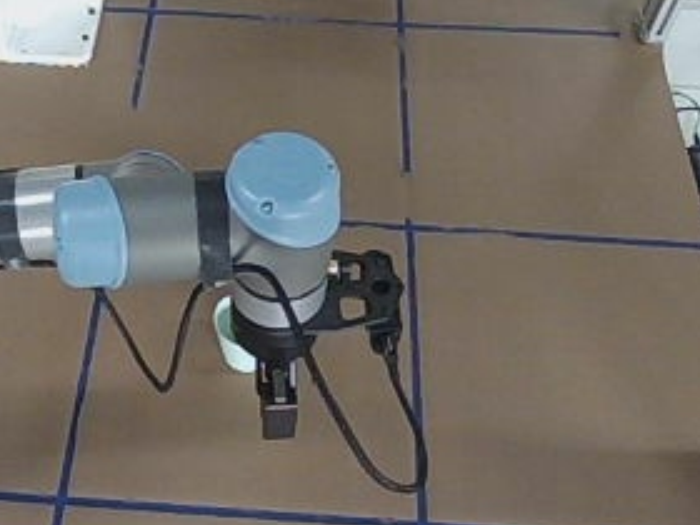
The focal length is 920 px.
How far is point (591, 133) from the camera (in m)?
1.34
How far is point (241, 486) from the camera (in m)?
1.03
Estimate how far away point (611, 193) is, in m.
1.27
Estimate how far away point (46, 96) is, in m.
1.37
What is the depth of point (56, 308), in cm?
116.3
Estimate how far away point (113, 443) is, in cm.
106.2
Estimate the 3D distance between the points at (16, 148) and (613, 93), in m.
0.89
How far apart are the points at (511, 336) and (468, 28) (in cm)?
55.5
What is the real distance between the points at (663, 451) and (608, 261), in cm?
26.3
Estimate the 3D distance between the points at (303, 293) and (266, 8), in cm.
91.6
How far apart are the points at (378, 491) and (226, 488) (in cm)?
17.0
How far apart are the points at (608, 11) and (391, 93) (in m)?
0.41
